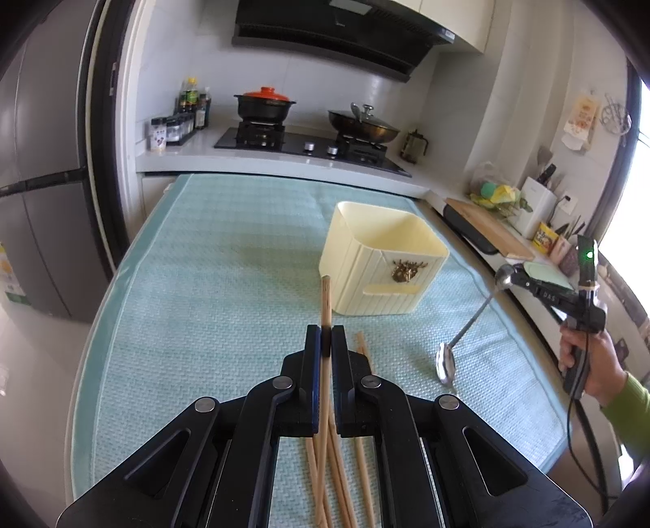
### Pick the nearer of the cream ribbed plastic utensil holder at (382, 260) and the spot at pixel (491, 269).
cream ribbed plastic utensil holder at (382, 260)

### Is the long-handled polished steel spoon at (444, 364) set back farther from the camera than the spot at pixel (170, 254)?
no

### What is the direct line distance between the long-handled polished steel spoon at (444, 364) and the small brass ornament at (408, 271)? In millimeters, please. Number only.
146

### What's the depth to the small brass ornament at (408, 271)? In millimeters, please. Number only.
321

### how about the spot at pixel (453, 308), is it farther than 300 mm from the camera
yes

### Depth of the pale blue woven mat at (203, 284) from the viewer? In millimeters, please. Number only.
348

